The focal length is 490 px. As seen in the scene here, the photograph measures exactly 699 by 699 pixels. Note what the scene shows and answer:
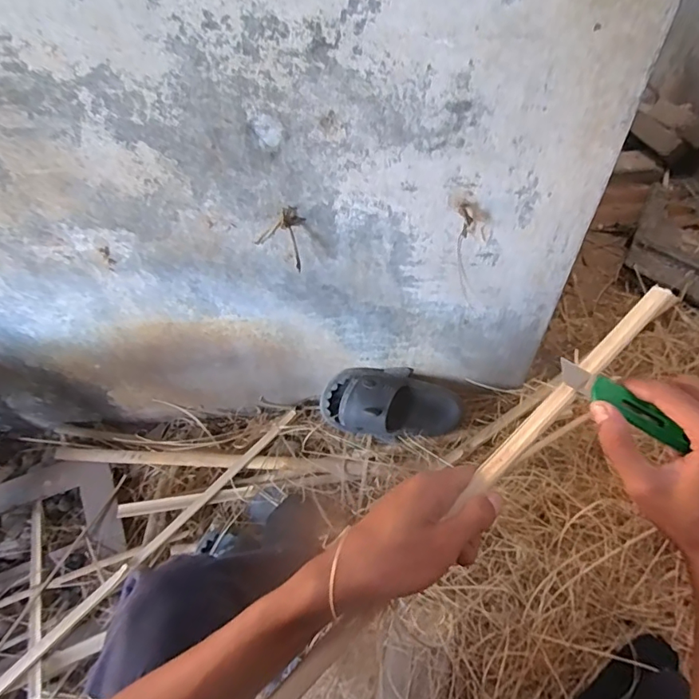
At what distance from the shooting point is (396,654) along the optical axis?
76.8cm

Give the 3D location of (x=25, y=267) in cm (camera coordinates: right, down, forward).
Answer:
(-48.3, -12.2, 73.6)

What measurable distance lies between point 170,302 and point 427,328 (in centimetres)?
44.0

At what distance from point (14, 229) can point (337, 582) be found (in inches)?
25.98

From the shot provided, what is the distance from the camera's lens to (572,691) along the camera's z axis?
757mm

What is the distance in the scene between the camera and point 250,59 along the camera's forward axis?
1.675 ft

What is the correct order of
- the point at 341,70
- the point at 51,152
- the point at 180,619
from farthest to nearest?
the point at 51,152 → the point at 341,70 → the point at 180,619

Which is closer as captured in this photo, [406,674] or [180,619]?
[180,619]

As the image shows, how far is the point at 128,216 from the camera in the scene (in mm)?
666

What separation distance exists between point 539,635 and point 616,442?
1.897ft

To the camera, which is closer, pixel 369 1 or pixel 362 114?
pixel 369 1

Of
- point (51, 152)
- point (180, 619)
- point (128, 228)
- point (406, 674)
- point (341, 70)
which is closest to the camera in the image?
point (180, 619)

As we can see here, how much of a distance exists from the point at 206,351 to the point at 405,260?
0.417 meters

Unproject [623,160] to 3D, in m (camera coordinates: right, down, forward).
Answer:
(0.793, -0.546, 1.429)

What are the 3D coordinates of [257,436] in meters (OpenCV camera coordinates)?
(-0.200, 0.189, 1.070)

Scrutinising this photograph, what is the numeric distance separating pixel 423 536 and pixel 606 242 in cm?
124.6

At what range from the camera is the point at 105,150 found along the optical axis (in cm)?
58.8

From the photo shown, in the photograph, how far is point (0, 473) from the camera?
110.9 cm

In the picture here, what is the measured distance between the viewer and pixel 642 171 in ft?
4.610

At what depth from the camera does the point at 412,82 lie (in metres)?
0.533

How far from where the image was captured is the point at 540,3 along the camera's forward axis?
474mm

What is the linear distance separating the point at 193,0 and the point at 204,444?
2.651 feet

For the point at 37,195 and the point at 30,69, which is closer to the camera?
the point at 30,69
